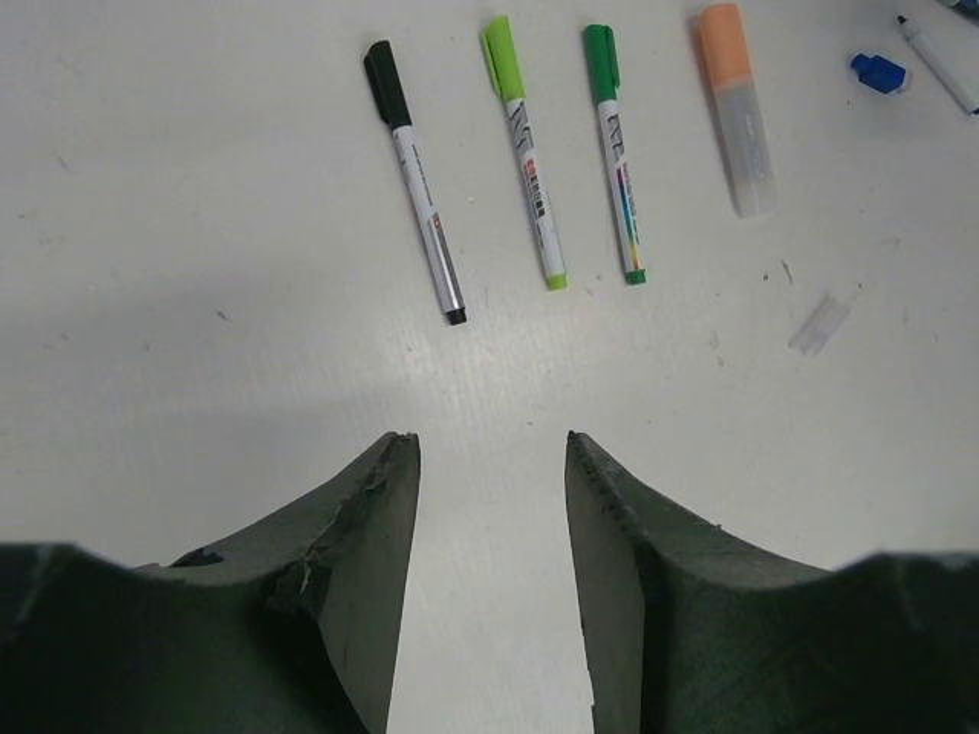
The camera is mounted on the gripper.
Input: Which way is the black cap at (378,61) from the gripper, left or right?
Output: Pretty sure it's left.
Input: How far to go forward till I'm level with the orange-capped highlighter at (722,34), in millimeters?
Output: It's 275 mm.
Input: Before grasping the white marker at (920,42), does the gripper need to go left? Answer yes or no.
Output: no
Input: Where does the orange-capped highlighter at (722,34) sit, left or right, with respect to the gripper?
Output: It's right for the orange-capped highlighter at (722,34).
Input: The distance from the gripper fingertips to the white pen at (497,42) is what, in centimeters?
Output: Around 24.2 cm, I'd say.
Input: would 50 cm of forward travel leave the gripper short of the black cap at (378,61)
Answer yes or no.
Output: no
